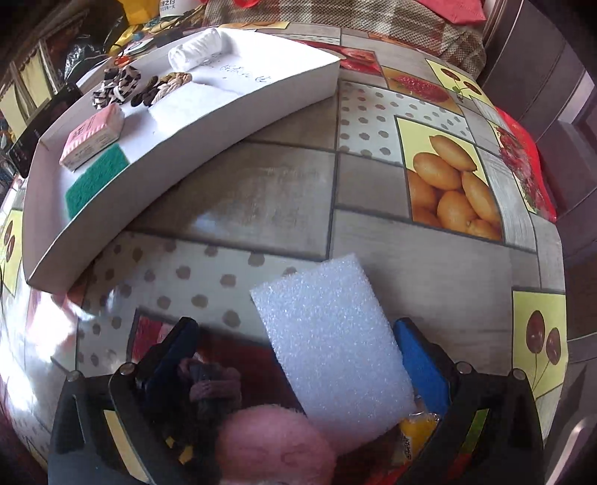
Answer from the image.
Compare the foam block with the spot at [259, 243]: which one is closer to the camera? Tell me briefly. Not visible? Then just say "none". I'd say the foam block.
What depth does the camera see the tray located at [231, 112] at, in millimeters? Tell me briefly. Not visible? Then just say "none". Its depth is about 123 millimeters.
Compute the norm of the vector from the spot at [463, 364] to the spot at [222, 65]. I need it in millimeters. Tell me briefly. Approximately 346 millimeters.
